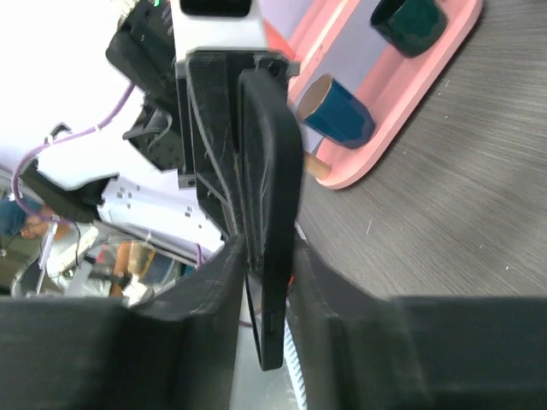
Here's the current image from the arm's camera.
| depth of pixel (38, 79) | 26.5 inches |
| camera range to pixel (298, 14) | 27.3 inches |
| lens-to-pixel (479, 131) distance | 15.9 inches |
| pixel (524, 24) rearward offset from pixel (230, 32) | 8.5 inches |
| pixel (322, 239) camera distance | 22.5 inches |
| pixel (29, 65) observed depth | 25.9 inches |
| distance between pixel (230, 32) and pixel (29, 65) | 26.3 inches |
